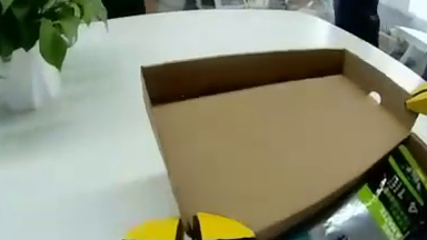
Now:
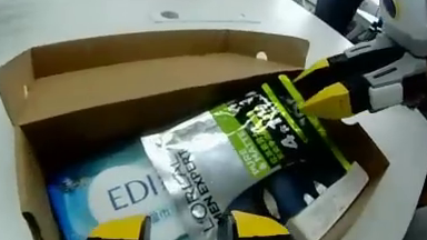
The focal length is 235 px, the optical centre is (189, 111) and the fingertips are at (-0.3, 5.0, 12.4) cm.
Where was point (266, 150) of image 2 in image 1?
[399, 220]
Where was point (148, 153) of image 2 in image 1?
out of view
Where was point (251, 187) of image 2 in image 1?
out of view
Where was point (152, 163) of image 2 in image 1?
out of view
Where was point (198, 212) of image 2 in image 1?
out of view
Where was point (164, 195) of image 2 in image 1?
out of view
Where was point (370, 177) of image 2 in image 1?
out of view
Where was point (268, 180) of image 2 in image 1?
out of view
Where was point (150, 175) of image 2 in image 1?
out of view
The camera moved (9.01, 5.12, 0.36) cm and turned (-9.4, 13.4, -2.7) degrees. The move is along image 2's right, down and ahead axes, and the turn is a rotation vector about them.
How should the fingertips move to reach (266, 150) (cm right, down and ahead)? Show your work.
Same point in image 1: (399, 220)
Lens distortion: too large to triangulate
Depth by eye: about 18.8 cm
Right of the camera: about 6.4 cm
Down from the camera: about 3.3 cm
From the fingertips = (right, down, depth) - fingertips = (6.4, 3.3, 18.8) - (-0.3, 5.0, 12.4) = (6.7, -1.7, 6.4) cm
Is that point where the fingertips would close? no
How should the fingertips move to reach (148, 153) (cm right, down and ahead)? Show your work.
Same point in image 1: out of view, so can't triangulate
Depth by eye: about 18.2 cm
Right of the camera = (x - centre x) * depth / focal length = (148 - 189) * 18.2 / 235 = -3.2 cm
Down from the camera = (y - centre y) * depth / focal length = (153 - 111) * 18.2 / 235 = 3.3 cm
From the fingertips = (right, down, depth) - fingertips = (-3.2, 3.3, 18.2) - (-0.3, 5.0, 12.4) = (-2.9, -1.7, 5.8) cm
Is that point where the fingertips would close? no
